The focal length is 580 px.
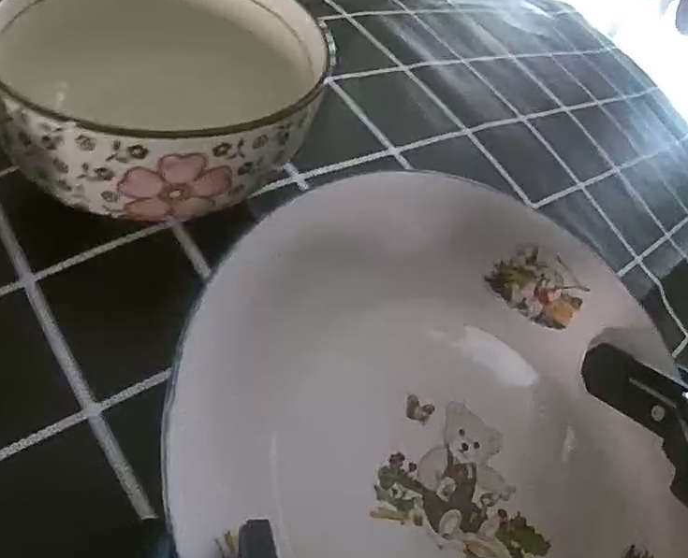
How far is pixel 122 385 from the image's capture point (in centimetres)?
14.1

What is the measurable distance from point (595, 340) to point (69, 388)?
6.39 inches

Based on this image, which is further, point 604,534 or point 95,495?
point 604,534

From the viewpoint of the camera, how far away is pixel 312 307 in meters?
0.15

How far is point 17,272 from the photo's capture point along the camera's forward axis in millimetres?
147

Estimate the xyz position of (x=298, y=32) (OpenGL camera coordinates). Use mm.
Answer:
(-10, 78, -170)

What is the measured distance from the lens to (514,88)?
302 mm

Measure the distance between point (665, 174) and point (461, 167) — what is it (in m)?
0.19

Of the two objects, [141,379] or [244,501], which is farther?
[141,379]

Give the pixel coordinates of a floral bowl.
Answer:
(157, 86)

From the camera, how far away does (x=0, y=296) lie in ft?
0.46

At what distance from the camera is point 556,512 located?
159mm

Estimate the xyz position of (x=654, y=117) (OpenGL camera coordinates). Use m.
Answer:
(0.241, 0.129, -0.380)

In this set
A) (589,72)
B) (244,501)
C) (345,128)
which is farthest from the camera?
(589,72)

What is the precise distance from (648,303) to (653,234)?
5.7cm

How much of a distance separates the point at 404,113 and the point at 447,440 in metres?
0.15

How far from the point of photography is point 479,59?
30.7cm

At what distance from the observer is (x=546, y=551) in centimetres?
15.1
